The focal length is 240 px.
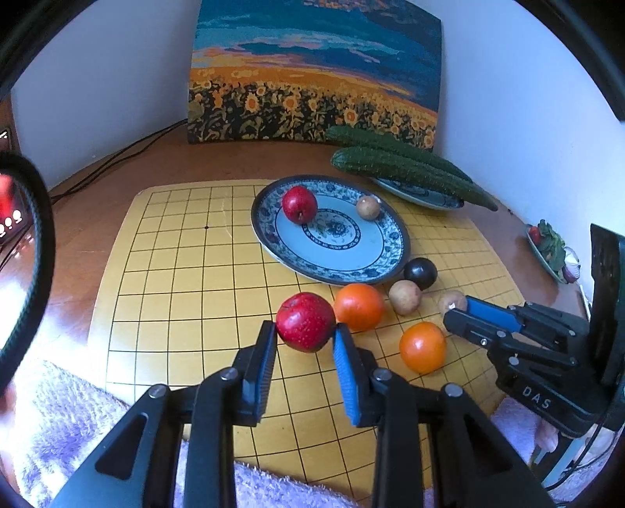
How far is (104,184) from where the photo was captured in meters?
0.232

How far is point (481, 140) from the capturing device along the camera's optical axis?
0.387m

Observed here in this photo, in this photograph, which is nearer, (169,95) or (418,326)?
(418,326)

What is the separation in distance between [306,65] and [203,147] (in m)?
0.219

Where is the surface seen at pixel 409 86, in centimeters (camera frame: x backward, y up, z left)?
(-34.2, 35.8, -21.4)

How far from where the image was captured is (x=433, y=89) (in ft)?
1.151

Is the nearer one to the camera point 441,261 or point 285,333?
point 285,333

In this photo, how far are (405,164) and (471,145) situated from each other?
37.4 centimetres

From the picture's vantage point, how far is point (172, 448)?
0.050 meters

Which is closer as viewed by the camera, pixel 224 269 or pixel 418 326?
pixel 418 326

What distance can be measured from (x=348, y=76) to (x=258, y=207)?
0.323 metres

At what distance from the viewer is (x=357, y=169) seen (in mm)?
245

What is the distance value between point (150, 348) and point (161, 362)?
1.3cm

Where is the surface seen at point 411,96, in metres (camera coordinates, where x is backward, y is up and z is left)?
(-0.357, 0.341, -0.222)

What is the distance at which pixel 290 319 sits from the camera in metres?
0.109

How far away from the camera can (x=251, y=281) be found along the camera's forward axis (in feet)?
0.568

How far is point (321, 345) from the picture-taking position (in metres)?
0.112
